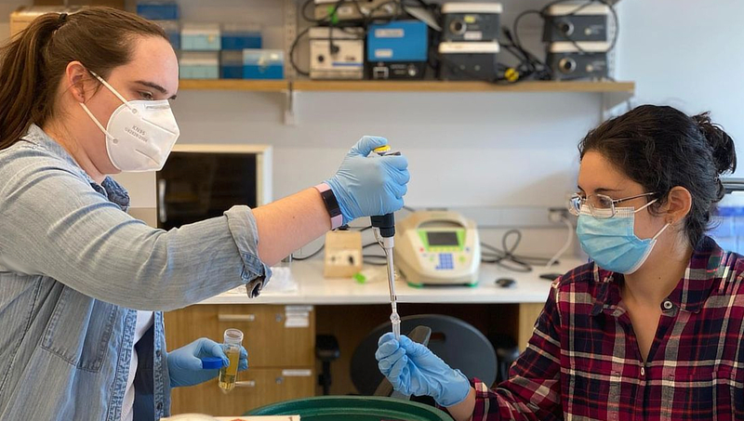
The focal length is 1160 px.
please estimate depth for the blue nitrile glove seen at (419, 371)
Use cm. Reply in plain English.
I'd say 186 centimetres.
Would the blue surgical face mask seen at (615, 239) be more than 300 centimetres from the camera in this shot? Answer yes or no.
No.
Does the eyeglasses seen at (598, 204) lie beyond 390 centimetres of the camera? Answer yes or no.
No.
Tell me if the glass vial with yellow liquid seen at (233, 360) is farther away than the gray equipment box seen at (577, 60). Answer yes or no.
No.
I want to know how far the blue surgical face mask seen at (615, 239) is from the eyeglasses seen at (598, 204). Use cm. Reply in plain English.
I'd say 7 centimetres.
What's the depth to point (432, 135)? Use cm. Reply in plain English.
The camera is 359 centimetres from point (432, 135).
Is distance camera to point (366, 126) smaller than 300 centimetres? Answer yes or no.
No.
What distance separates point (120, 106) from the camera? Use cm. Reply in plain English.
It's 168 centimetres away.
